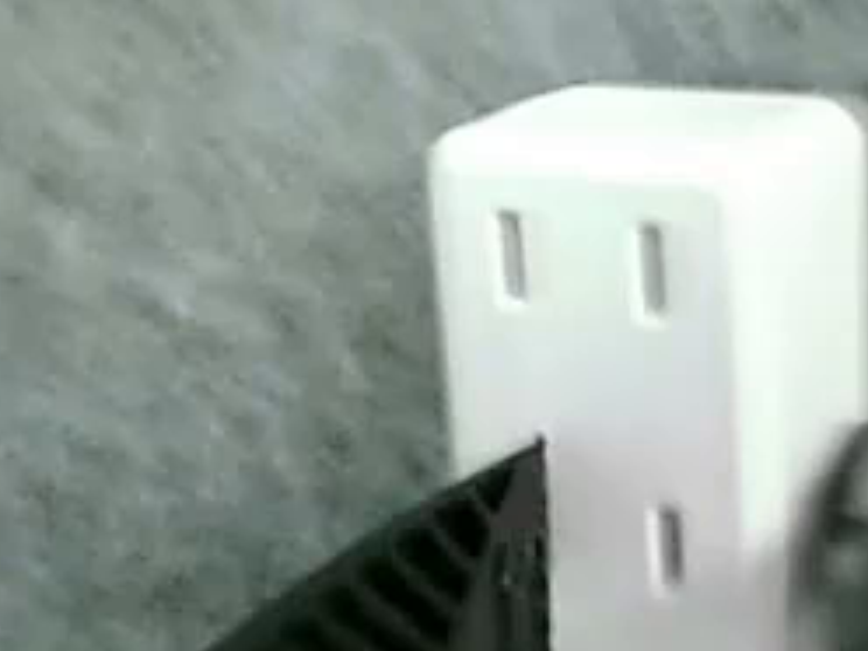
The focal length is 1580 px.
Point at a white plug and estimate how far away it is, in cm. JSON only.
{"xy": [656, 257], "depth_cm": 11.3}
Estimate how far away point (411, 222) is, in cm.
13.7
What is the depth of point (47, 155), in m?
0.143
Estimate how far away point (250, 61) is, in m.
0.136
